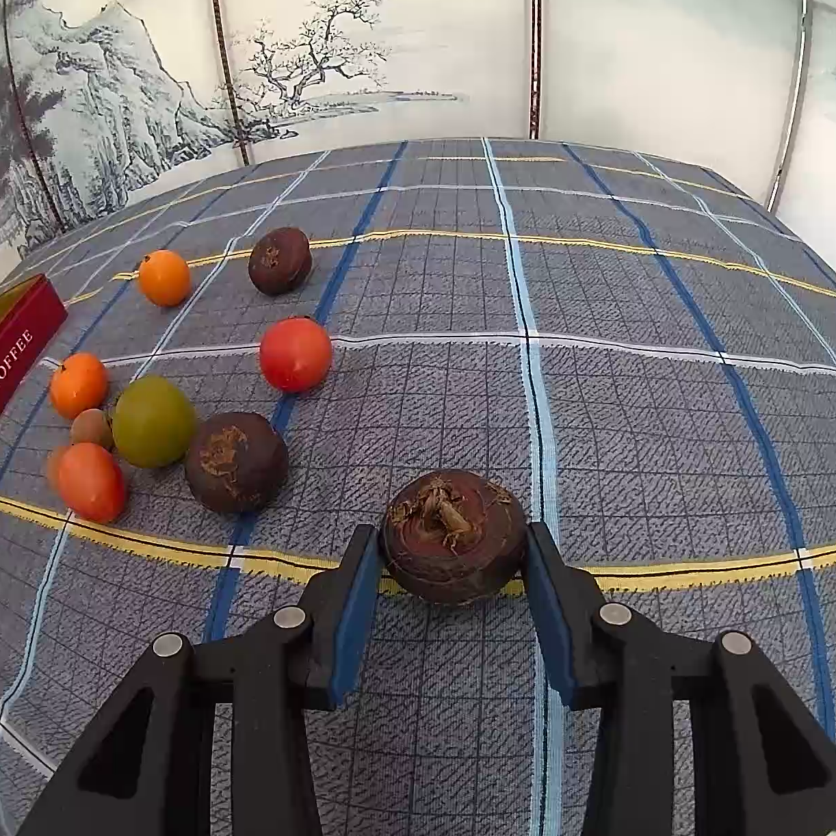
Would an on-camera flash light the red tomato @ x=294, y=351 more strongly than the dark fruit @ x=453, y=531? Answer: No.
If something were placed exactly halfway between the green fruit @ x=153, y=423 and the red tomato @ x=294, y=351, would it appear to the left of the green fruit @ x=153, y=423? Answer: No.
Using a depth slice that isolates whichever of the dark fruit @ x=453, y=531 and the red tomato @ x=294, y=351 is nearer, would the slice contain the red tomato @ x=294, y=351? Answer: No.
Would denying that the green fruit @ x=153, y=423 is to the right of the red tomato @ x=294, y=351 be a mistake? Answer: No.
